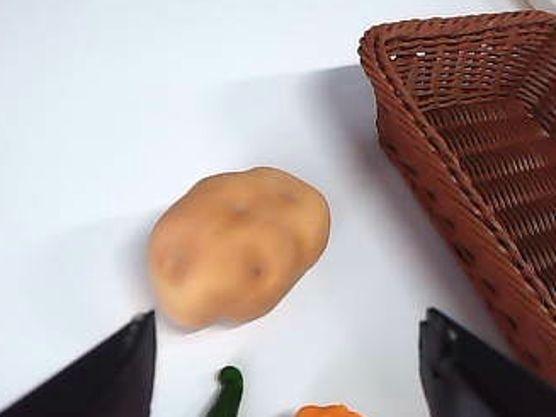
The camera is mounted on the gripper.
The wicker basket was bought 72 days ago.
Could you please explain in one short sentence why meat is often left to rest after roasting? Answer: Resting helps the meat keep its juices when it is cut.
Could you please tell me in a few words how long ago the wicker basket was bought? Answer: 72 days ago
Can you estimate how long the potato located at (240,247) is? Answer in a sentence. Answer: It's about 90mm long.
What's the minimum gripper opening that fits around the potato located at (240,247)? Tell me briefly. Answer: Just about 64mm.
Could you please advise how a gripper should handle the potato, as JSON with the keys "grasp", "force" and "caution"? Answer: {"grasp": "close the fingers across its narrower side, near the middle", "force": "gentle to moderate", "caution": "its rounded, uneven shape may roll or slip"}
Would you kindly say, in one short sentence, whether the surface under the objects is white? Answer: Yes, the surface is white.
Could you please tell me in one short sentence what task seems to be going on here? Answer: The gripper seems to be about to pick up the potato, perhaps to put it in the basket.
